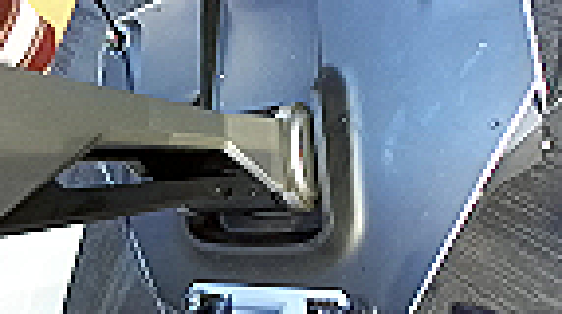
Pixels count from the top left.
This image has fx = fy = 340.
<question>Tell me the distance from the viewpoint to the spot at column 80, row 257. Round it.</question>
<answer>107 centimeters</answer>
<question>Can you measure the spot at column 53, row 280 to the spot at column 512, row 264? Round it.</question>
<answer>114 centimeters</answer>
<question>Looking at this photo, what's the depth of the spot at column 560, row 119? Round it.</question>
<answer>55 centimeters</answer>
